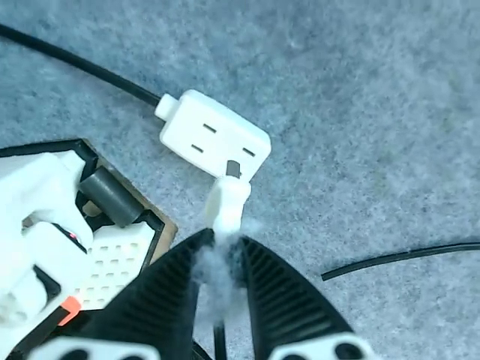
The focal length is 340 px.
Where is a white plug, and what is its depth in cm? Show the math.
Position in the image: (202, 130)
Edges: (158, 105), (260, 165)
Size in the image = sqrt((260 - 158)**2 + (165 - 105)**2) = 118 px
Actual size ~ 5.7 cm
Distance = focal length * actual size / size in the image = 340 * 5.7 / 118 = 16.4 cm
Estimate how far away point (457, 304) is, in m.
0.226
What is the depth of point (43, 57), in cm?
15.9
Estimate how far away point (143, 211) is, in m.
0.192
